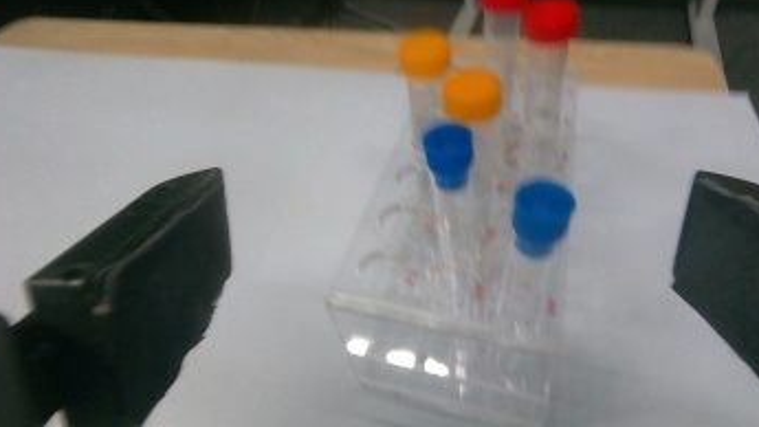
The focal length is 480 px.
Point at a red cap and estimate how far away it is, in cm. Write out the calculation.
Pixel: (553, 14)
Edge pixels: (524, 17), (579, 17)
Size in the image = 579 - 524 = 55 px
True size ≈ 2.0 cm
Depth = focal length * true size / size in the image = 480 * 2.0 / 55 = 17.5 cm
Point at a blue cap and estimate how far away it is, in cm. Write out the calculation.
Pixel: (445, 139)
Edge pixels: (447, 124), (447, 188)
Size in the image = 188 - 124 = 64 px
True size ≈ 2.1 cm
Depth = focal length * true size / size in the image = 480 * 2.1 / 64 = 15.8 cm
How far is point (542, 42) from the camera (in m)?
0.185
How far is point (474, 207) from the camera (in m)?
0.177
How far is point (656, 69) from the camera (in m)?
0.388
